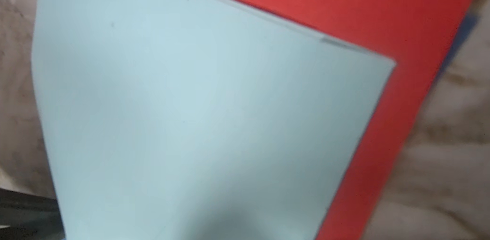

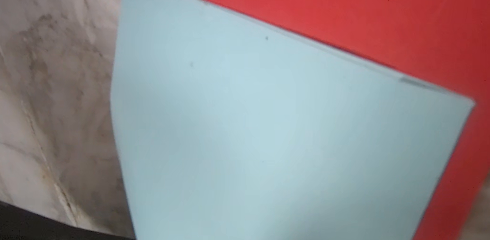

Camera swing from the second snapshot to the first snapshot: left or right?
Right
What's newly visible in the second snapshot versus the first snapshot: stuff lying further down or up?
Up
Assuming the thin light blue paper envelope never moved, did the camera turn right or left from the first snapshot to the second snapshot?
Left
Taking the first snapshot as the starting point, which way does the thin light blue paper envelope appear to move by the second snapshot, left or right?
Right
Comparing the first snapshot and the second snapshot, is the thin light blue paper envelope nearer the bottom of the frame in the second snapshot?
Yes
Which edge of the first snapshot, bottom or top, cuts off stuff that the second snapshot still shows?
Top
